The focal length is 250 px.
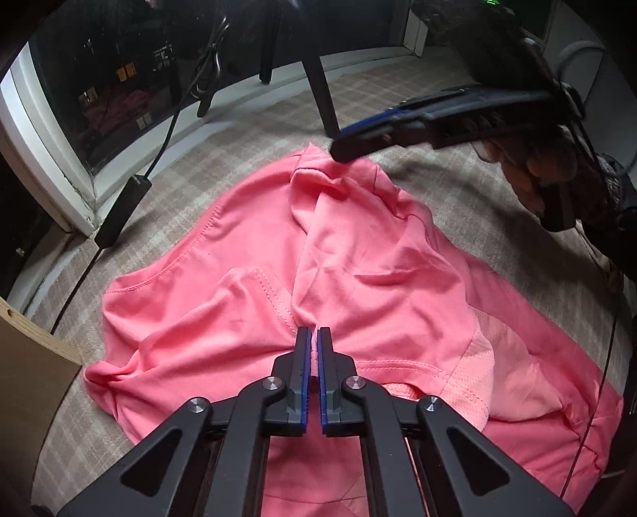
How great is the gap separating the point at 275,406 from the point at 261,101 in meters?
0.326

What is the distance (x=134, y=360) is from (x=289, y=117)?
27.4 centimetres

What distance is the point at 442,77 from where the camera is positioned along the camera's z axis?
1.256 ft

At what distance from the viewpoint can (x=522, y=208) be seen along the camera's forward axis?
200 mm

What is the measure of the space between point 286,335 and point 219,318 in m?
0.036

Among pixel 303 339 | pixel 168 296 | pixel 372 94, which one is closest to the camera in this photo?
pixel 303 339

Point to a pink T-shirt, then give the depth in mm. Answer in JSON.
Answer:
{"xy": [358, 259], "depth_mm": 129}

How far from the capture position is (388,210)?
14.6 centimetres

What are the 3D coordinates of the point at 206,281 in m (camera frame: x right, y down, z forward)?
(-0.062, 0.008, 0.129)

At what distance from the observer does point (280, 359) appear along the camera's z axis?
0.291 feet

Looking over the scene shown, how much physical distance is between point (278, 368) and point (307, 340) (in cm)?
2.2

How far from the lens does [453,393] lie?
0.092 metres

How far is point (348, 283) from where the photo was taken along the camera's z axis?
0.395 feet

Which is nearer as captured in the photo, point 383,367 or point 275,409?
point 275,409

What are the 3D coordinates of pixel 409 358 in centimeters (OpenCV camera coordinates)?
(4.5, 4.4, 10.6)

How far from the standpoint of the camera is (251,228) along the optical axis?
145 mm

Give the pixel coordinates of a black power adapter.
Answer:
(124,211)

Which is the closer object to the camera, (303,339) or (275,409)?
(275,409)

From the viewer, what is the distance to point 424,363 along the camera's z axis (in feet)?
0.339
